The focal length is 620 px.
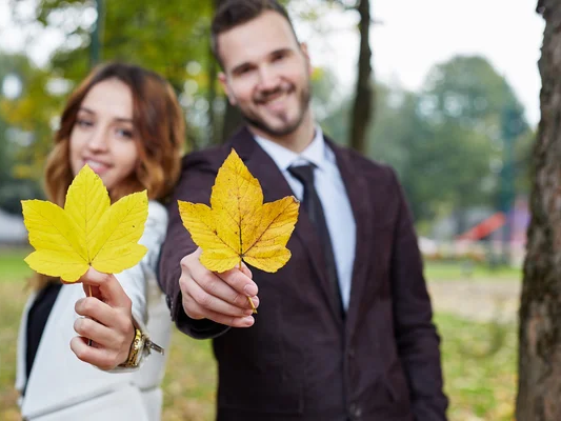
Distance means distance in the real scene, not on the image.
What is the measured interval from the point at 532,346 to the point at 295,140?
42.5 inches

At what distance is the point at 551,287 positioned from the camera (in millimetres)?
2052

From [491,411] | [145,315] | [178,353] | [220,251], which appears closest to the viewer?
[220,251]

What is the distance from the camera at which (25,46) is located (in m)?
10.0

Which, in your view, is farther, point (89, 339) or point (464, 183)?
point (464, 183)

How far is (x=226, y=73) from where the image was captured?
2064 mm

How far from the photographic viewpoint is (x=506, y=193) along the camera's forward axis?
87.4 ft

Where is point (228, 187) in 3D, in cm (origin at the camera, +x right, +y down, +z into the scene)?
(-8, -3, 92)

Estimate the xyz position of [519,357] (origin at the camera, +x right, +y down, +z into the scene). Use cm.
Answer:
(86, 53, 226)

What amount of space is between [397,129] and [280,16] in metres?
48.1

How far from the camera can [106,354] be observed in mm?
1074

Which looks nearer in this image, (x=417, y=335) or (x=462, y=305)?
(x=417, y=335)

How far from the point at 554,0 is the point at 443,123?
47677mm

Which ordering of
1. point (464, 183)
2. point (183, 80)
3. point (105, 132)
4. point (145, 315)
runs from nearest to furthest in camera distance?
point (145, 315) → point (105, 132) → point (183, 80) → point (464, 183)

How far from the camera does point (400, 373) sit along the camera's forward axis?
82.0 inches

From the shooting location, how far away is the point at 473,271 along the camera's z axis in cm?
2689

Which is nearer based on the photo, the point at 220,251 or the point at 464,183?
the point at 220,251

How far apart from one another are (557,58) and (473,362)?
259 inches

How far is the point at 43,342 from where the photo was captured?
63.3 inches

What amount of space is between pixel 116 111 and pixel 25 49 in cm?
955

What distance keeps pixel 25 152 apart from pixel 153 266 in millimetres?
22943

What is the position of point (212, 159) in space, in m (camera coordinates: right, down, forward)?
(-0.21, -0.16, 1.93)

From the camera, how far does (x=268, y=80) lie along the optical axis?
6.47ft
